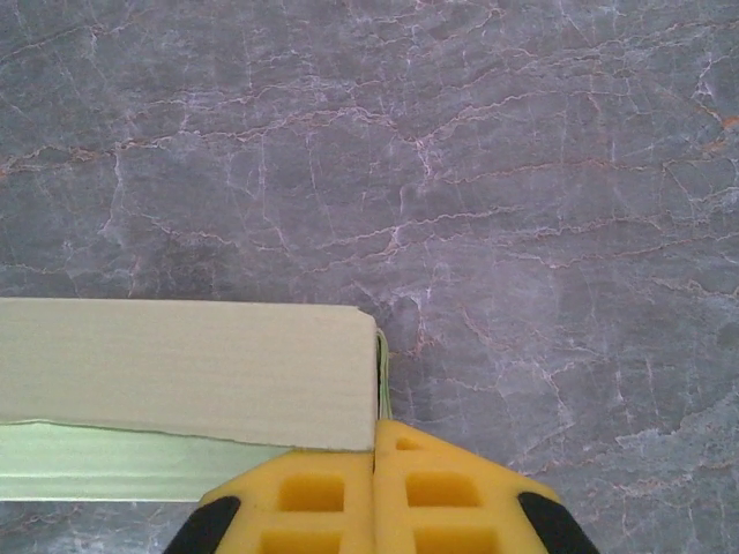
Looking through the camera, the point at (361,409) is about 0.091m away.
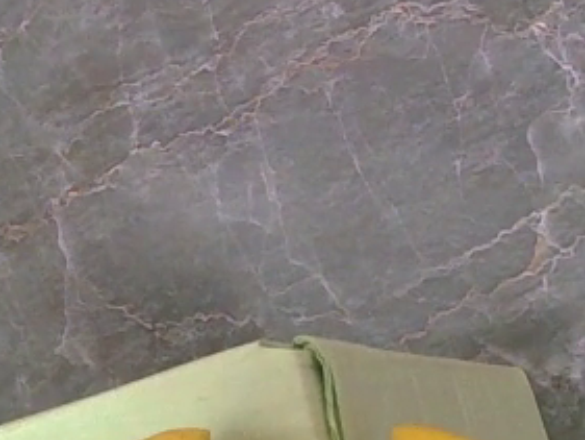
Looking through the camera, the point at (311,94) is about 0.209m away.
